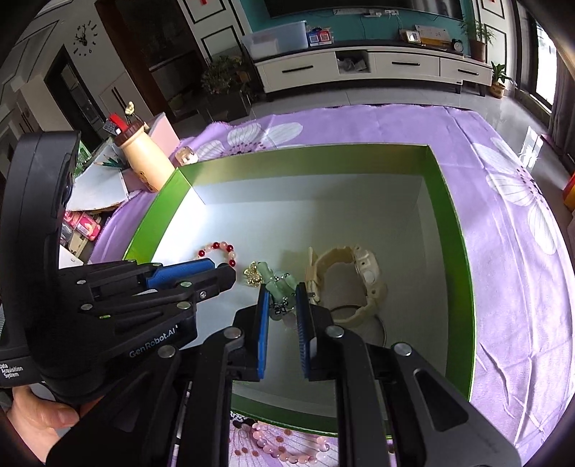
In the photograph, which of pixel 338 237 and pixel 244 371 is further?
pixel 338 237

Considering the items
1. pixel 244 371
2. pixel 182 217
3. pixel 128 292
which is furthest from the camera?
pixel 182 217

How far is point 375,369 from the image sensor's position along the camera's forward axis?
6.2cm

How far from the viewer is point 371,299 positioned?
137 mm

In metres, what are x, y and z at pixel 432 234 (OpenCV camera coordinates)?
(0.126, 0.001, 0.157)

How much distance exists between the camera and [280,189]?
9.62 inches

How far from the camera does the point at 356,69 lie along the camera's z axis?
129.7cm

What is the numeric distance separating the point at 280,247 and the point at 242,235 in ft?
0.167

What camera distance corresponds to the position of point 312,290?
0.557ft

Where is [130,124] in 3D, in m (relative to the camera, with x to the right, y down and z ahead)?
(-0.281, -0.201, 0.296)

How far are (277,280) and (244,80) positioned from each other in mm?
1939

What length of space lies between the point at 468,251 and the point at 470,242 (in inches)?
0.49

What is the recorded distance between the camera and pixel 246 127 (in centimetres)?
42.3

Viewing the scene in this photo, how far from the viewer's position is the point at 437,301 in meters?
0.133

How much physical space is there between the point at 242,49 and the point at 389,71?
1239 mm

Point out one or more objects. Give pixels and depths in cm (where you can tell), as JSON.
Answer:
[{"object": "pale green jade charm", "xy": [279, 286], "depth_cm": 12.4}, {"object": "pink bead bracelet", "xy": [280, 442]}]

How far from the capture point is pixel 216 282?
0.147 meters

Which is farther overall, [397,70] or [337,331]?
[397,70]
